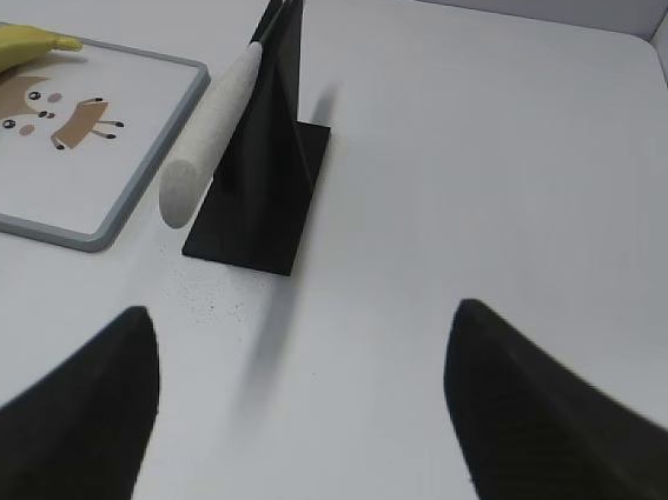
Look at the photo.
A gripper closing on the white knife handle needs an opening of about 23 millimeters.
